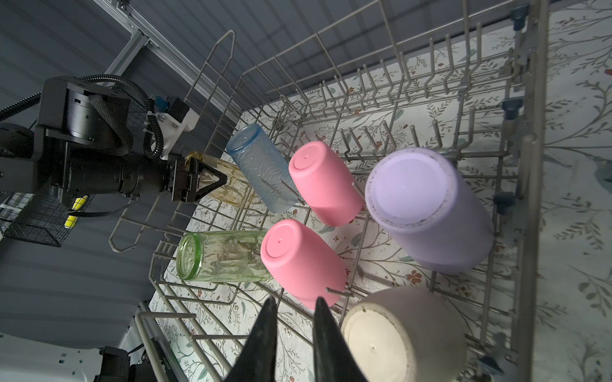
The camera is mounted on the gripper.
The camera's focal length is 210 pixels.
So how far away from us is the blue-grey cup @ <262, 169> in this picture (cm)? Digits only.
35.4
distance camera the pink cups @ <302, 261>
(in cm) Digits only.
23.2
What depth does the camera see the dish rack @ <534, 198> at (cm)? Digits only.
11.7
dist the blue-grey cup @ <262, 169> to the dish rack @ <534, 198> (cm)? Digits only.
30.2
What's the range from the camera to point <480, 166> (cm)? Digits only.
27.6
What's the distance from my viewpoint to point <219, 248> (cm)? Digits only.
30.4
